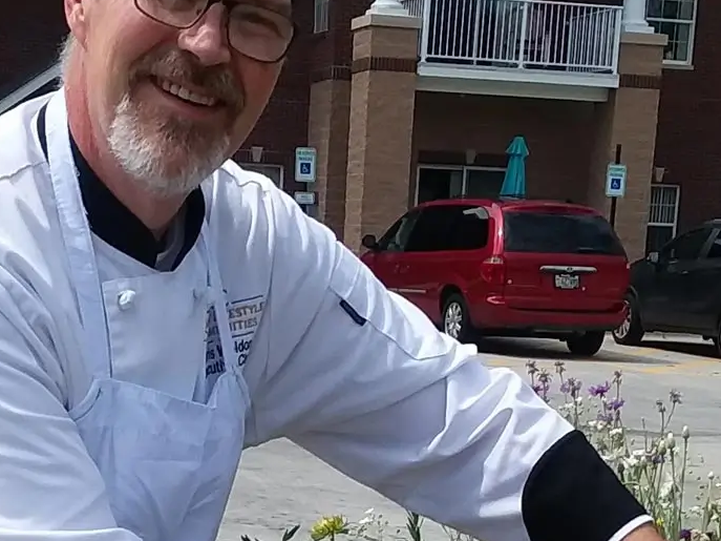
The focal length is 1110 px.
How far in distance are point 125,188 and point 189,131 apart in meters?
0.12

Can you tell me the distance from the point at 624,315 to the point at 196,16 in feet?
37.0

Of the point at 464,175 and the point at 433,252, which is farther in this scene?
the point at 464,175

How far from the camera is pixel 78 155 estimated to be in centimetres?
146

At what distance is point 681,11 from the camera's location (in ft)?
65.4

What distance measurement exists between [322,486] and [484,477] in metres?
4.01

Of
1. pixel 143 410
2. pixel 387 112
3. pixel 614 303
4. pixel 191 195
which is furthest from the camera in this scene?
pixel 387 112

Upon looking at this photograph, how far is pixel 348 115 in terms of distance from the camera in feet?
57.4

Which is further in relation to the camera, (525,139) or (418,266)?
(525,139)

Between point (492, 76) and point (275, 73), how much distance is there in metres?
15.8

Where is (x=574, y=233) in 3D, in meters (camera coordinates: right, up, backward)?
(2.22, 0.38, -11.86)

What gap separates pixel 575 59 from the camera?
17.7 m

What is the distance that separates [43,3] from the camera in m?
17.9

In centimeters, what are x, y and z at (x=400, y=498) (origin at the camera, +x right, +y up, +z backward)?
(7, -39, -189)

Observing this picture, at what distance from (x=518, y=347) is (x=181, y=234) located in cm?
1128

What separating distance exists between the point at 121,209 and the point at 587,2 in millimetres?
18325

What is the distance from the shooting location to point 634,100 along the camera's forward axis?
17602 mm

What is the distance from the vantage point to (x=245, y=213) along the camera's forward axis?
1758 mm

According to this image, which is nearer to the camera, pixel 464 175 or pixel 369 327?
pixel 369 327

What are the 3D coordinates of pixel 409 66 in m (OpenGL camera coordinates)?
(0.71, 3.00, -16.55)

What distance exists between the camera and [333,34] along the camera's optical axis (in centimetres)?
1764

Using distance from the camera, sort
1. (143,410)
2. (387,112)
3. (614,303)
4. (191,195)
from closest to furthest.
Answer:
(143,410) < (191,195) < (614,303) < (387,112)

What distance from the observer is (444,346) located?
6.00 ft
